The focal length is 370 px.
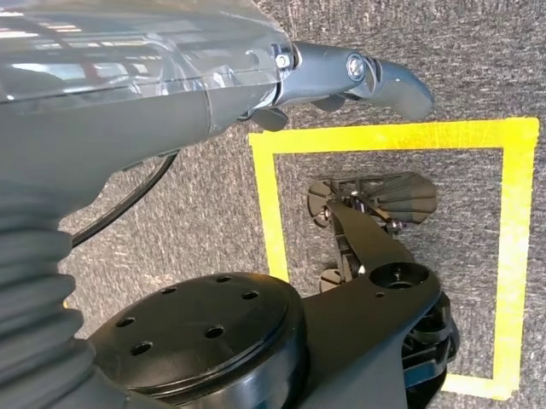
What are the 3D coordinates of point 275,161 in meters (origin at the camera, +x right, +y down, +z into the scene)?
(0.007, -0.081, 0.701)

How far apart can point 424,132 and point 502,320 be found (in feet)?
1.276

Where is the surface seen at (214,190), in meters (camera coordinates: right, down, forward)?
(-0.118, -0.029, 0.777)

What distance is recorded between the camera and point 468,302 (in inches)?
26.04

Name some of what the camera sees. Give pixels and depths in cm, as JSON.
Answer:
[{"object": "yellow tape square", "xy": [518, 256], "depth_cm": 60.0}]

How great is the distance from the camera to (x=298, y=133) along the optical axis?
0.668m

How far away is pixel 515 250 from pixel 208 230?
602 mm

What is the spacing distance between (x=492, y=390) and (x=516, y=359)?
9.4 cm

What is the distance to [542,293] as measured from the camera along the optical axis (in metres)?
0.608

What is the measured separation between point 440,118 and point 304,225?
12.42 inches

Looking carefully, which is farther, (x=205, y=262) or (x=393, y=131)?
(x=205, y=262)

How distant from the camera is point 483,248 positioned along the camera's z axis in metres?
0.618

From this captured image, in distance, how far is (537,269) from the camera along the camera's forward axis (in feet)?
1.957

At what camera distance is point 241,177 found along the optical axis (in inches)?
29.21

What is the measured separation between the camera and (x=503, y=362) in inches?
26.58

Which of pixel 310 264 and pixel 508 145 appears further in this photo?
pixel 310 264

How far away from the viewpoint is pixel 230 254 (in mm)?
819

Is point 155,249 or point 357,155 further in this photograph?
point 155,249
